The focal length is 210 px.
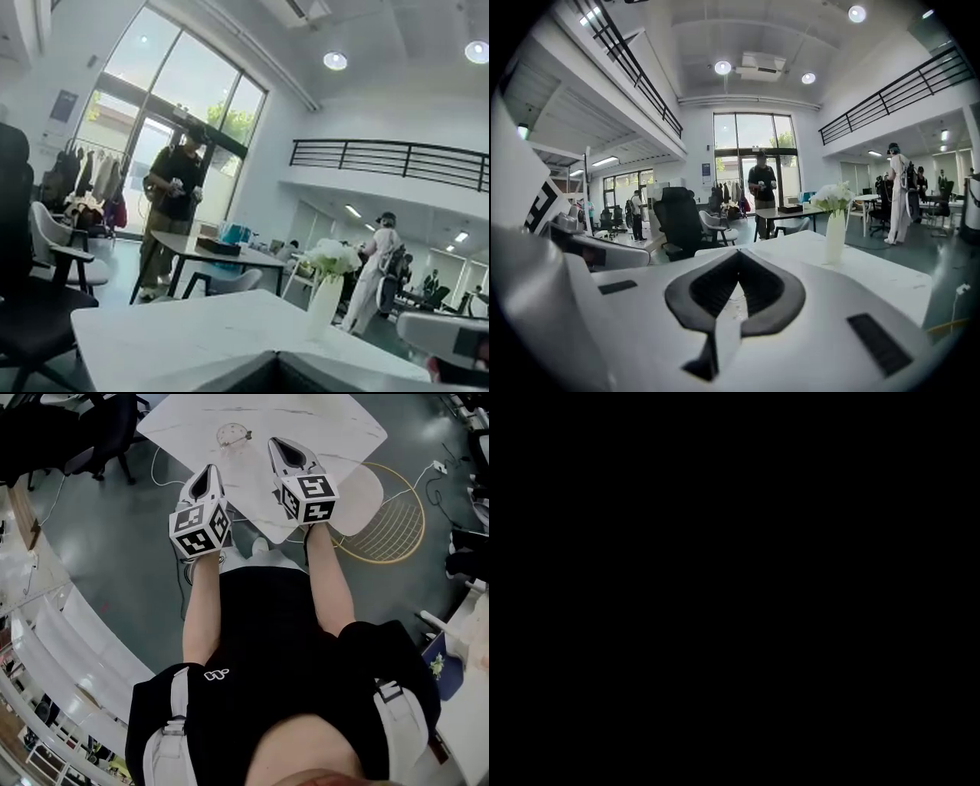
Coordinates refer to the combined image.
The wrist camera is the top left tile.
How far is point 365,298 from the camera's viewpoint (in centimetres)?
207.7

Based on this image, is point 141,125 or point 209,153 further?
point 209,153

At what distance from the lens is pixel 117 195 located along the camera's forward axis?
332.5cm

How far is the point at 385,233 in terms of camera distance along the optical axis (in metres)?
2.015

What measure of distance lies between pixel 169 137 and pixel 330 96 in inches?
162.86

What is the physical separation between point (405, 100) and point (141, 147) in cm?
541.6

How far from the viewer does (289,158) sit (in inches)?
224.22

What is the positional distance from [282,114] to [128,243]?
179.27 inches

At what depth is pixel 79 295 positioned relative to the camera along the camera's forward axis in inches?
32.37

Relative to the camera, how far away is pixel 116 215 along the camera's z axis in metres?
3.326

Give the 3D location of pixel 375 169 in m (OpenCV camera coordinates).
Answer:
(2.634, -0.633, 3.940)

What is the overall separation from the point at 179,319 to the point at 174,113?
13.821ft

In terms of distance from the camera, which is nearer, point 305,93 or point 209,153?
point 209,153

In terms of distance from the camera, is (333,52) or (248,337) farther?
(333,52)

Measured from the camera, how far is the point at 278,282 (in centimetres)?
180.3

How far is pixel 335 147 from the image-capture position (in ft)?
15.833

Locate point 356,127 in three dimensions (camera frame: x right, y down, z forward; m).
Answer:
(2.497, -1.673, 4.570)
